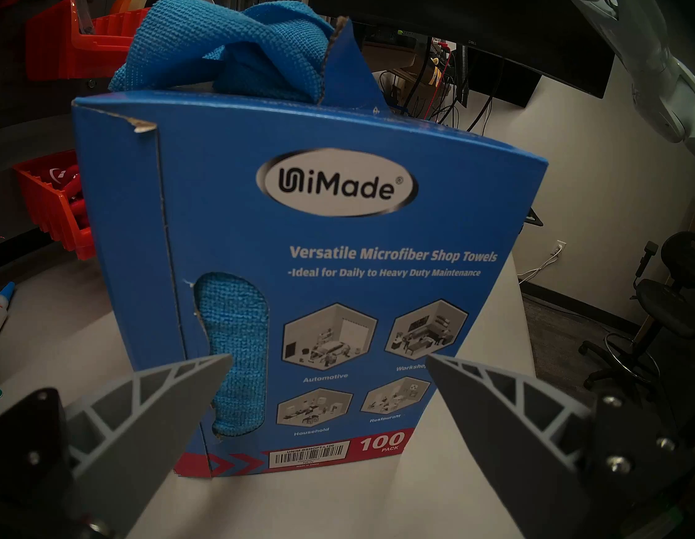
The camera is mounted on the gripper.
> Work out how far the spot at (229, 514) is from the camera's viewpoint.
17.6 cm
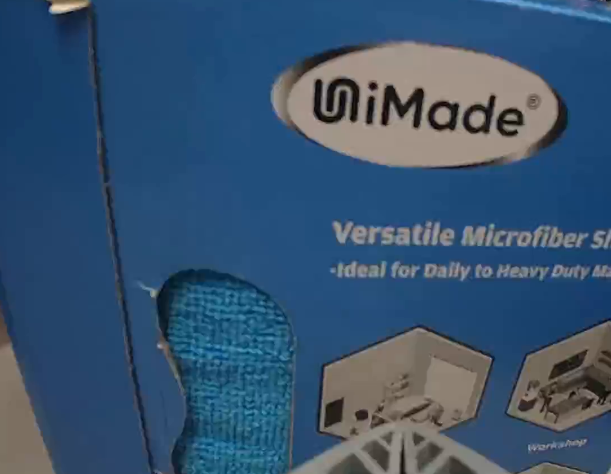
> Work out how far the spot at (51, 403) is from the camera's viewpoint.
13.5 cm
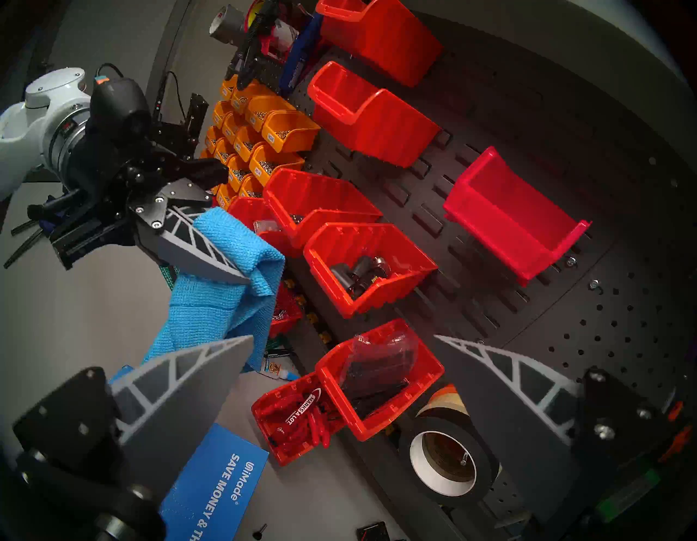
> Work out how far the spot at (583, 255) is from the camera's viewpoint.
26.0 cm
